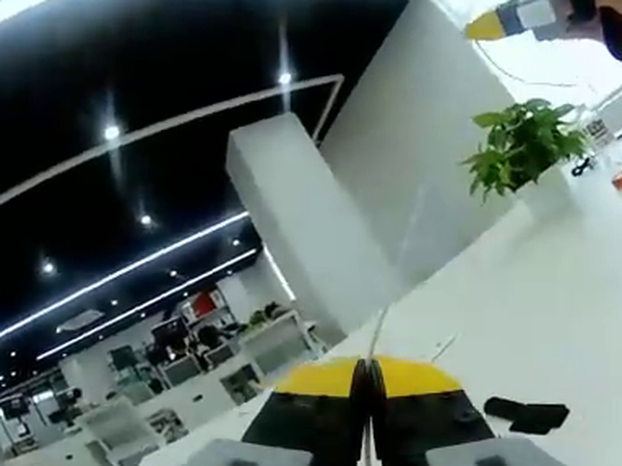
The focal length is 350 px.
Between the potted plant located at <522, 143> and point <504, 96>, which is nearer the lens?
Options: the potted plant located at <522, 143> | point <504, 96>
the potted plant located at <522, 143>
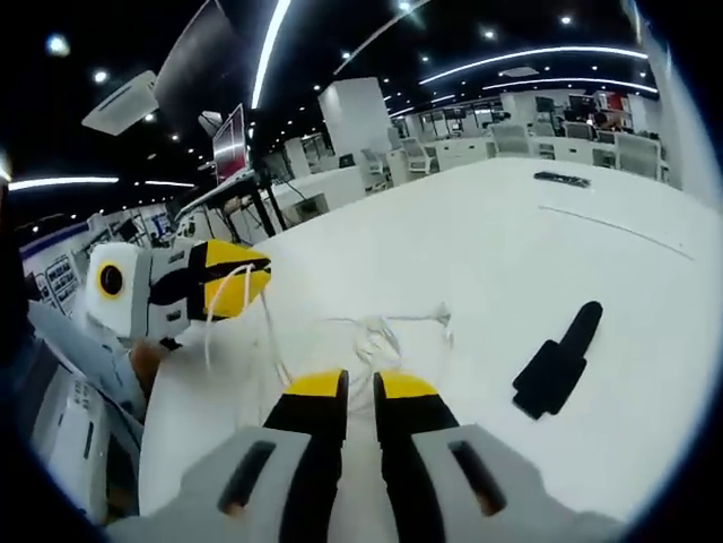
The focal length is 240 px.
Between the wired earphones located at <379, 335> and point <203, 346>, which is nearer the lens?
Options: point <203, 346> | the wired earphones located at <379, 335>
the wired earphones located at <379, 335>
